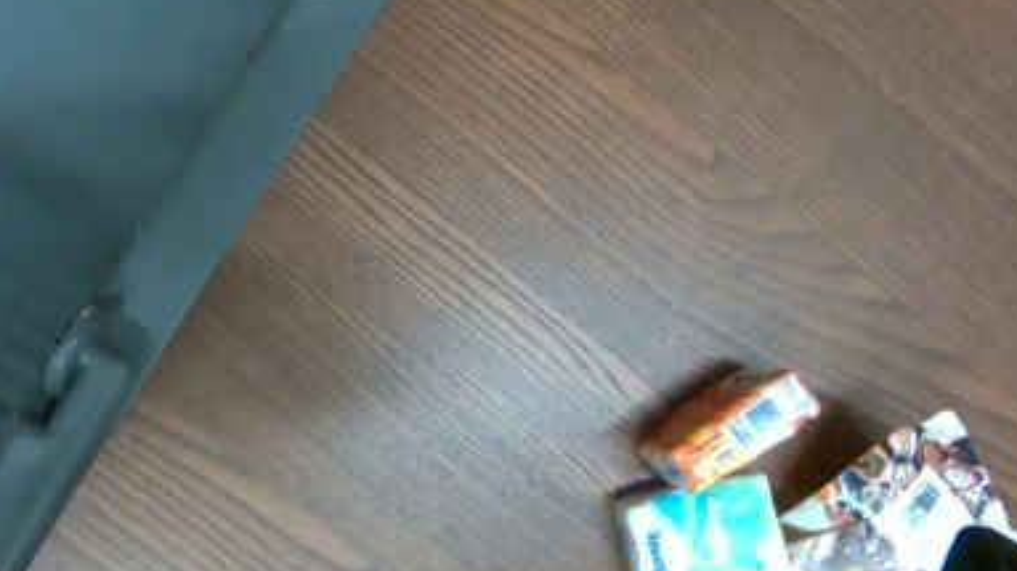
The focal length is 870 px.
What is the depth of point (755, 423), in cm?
40.6
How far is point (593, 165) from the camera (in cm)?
45.9
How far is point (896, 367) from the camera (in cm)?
46.9
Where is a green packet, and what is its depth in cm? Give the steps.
Location: (702, 537)
Endpoints: (628, 556), (775, 519)
Apparent span = sqrt((775 - 628)^2 + (556 - 519)^2) = 152 px
Actual span ≈ 7.6 cm
Distance from the camera = focal length * actual span / apparent span = 870 * 7.6 / 152 = 43.5 cm
